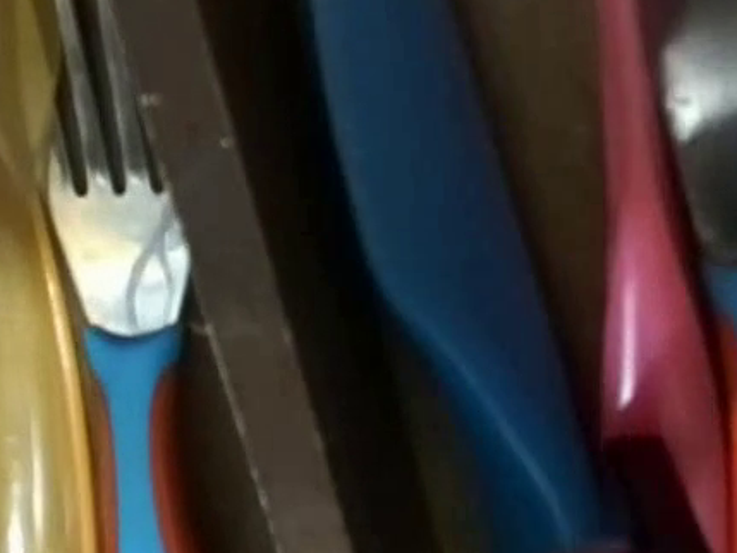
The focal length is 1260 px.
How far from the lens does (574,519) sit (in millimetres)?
154

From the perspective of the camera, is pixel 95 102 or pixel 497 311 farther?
pixel 95 102

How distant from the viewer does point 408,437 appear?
172 mm

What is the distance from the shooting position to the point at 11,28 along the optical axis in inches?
6.94

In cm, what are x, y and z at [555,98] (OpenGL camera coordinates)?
(2.5, 2.3, -16.7)

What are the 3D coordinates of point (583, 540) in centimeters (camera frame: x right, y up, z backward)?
(2.7, -3.3, -15.3)

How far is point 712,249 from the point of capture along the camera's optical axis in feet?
0.510

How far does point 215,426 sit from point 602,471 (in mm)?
62

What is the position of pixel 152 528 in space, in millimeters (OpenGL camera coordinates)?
(-32, -38, -188)

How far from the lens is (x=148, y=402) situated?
0.186m

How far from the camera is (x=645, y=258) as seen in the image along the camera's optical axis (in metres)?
0.152

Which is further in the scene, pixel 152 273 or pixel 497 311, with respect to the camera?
pixel 152 273

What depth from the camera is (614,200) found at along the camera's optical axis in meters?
0.154

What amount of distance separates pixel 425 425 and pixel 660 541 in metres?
0.048

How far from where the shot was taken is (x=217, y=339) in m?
0.143

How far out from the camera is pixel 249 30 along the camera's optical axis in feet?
0.479

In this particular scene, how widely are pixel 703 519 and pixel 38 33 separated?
0.356 ft

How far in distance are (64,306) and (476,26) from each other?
0.238 feet

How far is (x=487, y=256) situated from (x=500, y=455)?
0.99 inches
